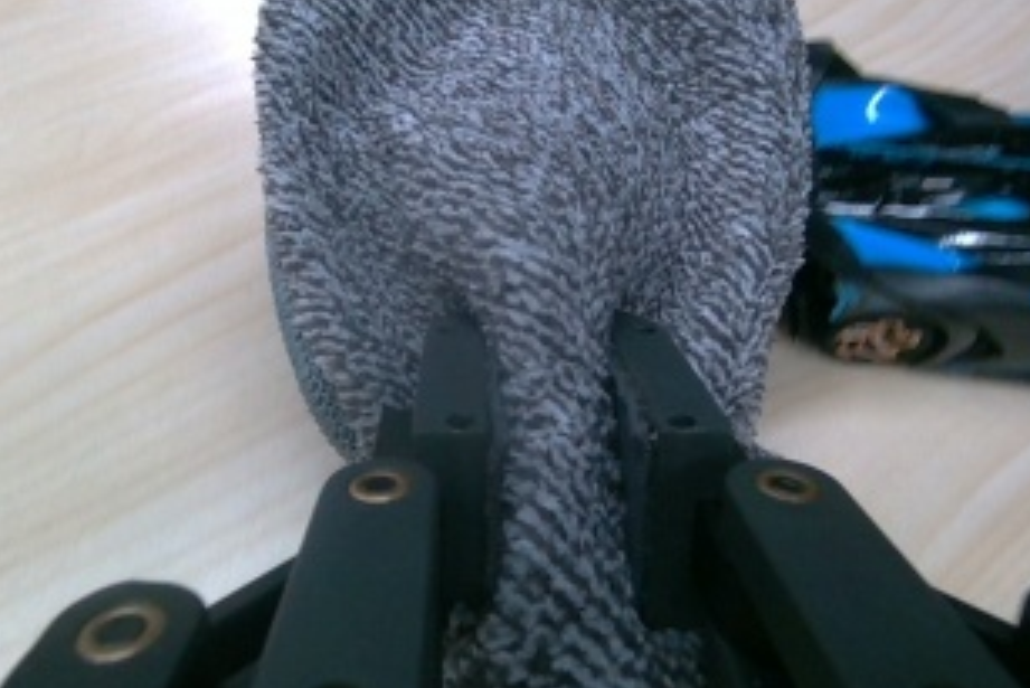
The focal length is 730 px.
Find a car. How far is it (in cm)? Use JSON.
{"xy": [991, 266], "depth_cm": 14.5}
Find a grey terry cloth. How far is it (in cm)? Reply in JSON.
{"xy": [531, 105], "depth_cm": 9.9}
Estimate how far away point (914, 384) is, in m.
0.162
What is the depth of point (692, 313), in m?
0.094
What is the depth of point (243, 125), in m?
0.198
